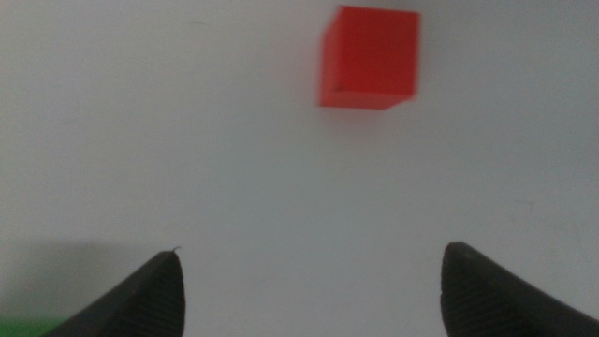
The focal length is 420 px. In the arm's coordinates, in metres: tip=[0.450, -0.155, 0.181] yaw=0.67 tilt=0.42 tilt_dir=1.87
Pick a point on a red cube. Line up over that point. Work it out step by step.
Red cube: pixel (369, 78)
Spot straight below the gripper: (270, 217)
Error right in the picture ≈ 0.054 m
Error up in the picture ≈ 0.079 m
Picture right, in the arm's axes = (cos(yaw), sin(yaw)) = (cos(0.67), sin(0.67)) = (0.784, 0.621)
Picture up, in the arm's axes = (-sin(yaw), cos(yaw)) = (-0.621, 0.784)
Move = error right × picture right + error up × picture up = 0.054 × (0.784, 0.621) + 0.079 × (-0.621, 0.784) = (-0.007, 0.095) m
Goal = tip + move = (0.450, -0.155) + (-0.007, 0.095) = (0.443, -0.060) m
Length of the move = √((-0.007)² + 0.095²) = 0.095 m
Already lined up (within 0.02 m)? 0.095 ≥ 0.02, so no
